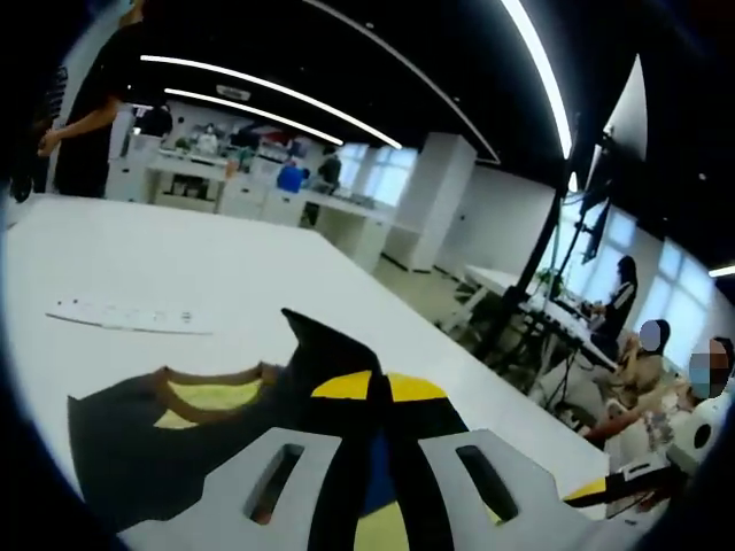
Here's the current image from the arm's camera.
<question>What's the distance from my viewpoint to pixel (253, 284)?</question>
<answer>413 mm</answer>
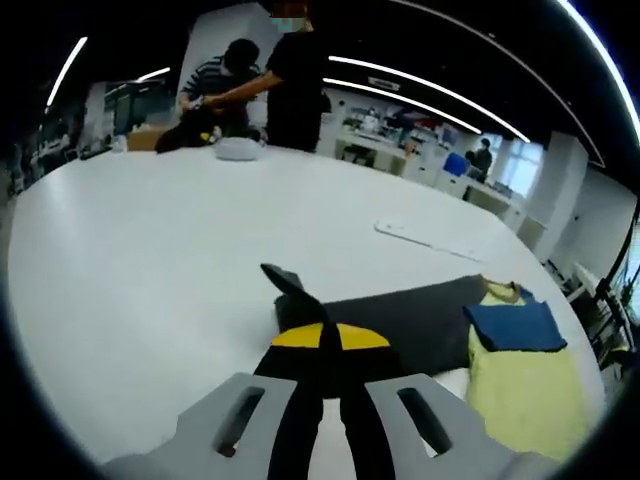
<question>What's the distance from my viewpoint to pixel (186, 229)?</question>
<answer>286 mm</answer>
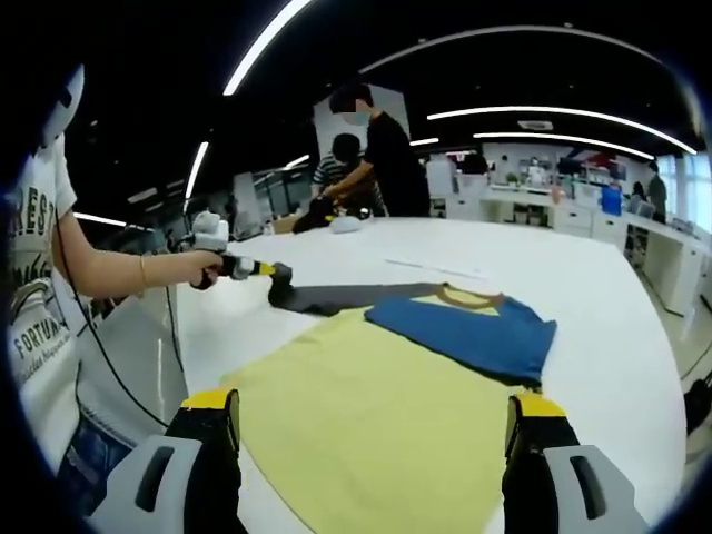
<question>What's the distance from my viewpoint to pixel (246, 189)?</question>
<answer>4259 mm</answer>
